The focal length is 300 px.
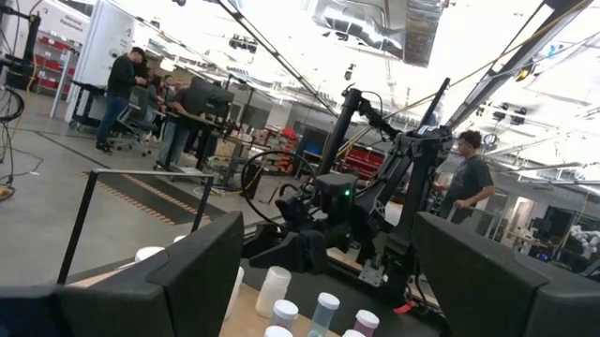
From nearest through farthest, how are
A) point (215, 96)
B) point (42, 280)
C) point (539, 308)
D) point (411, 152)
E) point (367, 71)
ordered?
1. point (539, 308)
2. point (411, 152)
3. point (42, 280)
4. point (215, 96)
5. point (367, 71)

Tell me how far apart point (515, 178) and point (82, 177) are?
5.002 m

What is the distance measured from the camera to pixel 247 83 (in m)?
4.480

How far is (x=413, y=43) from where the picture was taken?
3028mm

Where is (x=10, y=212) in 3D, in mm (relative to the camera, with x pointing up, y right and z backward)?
(-244, -1746, -1798)

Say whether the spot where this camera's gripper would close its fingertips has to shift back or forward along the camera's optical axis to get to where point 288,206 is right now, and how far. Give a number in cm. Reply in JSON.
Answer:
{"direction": "forward", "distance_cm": 34.4}

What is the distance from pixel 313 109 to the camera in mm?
4527

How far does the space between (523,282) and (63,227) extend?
2333 mm

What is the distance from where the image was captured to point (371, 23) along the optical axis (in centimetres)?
313.7

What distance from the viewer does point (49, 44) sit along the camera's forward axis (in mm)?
3414

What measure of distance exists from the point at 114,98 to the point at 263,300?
3.727 metres

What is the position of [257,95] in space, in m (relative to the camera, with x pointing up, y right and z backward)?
(1.133, -0.681, -4.561)

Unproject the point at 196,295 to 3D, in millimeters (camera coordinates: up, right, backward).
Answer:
(-29, -24, -70)

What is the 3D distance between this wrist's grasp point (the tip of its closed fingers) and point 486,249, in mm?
50

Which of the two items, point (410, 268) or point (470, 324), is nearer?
point (470, 324)

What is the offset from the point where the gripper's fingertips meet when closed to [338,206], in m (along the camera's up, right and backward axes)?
(-0.035, 0.046, -0.360)

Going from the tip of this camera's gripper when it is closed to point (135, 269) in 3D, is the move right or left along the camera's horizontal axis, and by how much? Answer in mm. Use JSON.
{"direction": "left", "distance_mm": 46}

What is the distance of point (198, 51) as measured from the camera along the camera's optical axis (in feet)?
14.670

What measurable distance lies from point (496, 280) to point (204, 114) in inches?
142.18

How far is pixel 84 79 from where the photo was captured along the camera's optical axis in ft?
11.451

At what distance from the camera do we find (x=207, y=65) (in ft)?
14.928

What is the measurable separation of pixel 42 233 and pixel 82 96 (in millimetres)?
2544

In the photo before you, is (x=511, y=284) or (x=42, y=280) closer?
(x=511, y=284)

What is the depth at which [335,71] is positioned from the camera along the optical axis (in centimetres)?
438.8

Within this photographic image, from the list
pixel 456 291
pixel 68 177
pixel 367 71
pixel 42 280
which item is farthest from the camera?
pixel 367 71

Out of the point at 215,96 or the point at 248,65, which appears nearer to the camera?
the point at 215,96

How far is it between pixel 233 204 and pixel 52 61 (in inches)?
107.19
